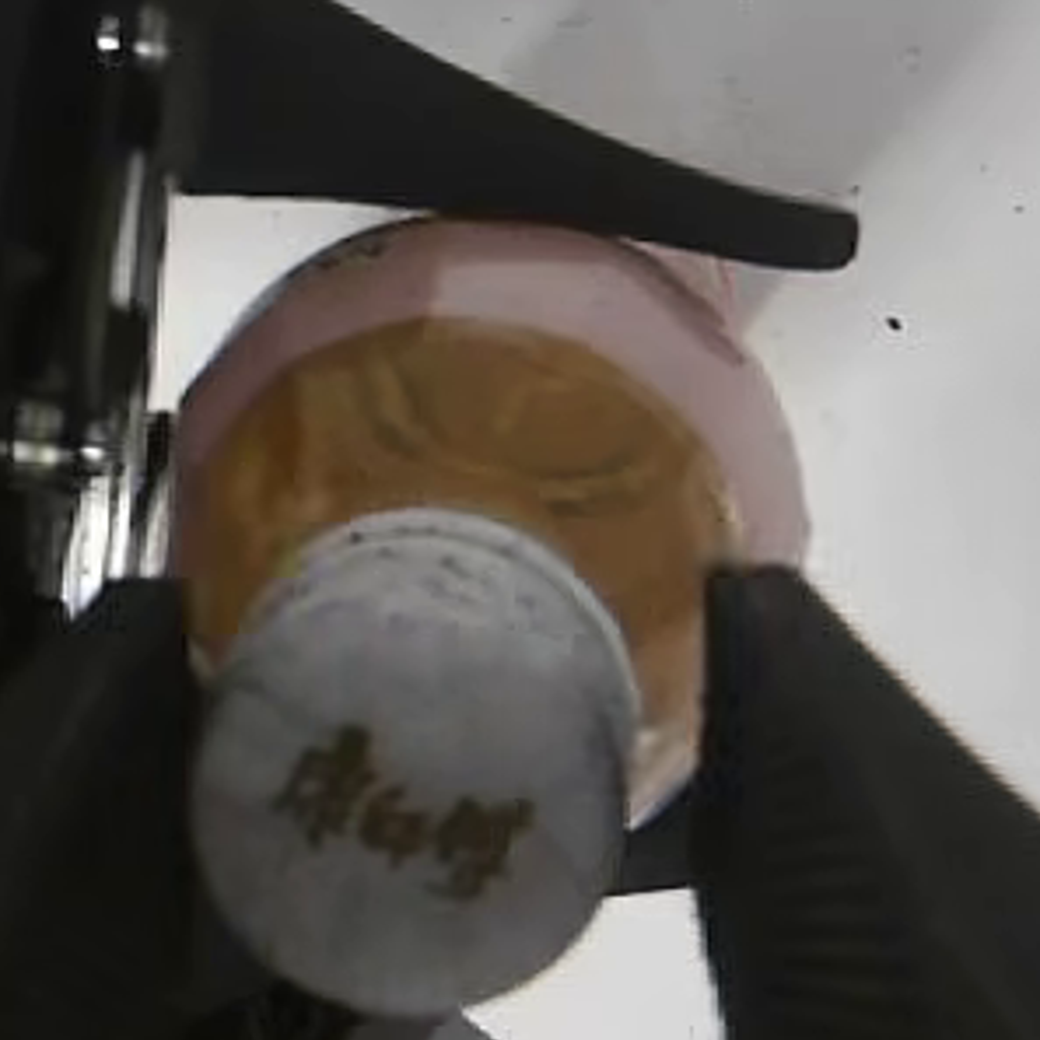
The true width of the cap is 1.1 inches.
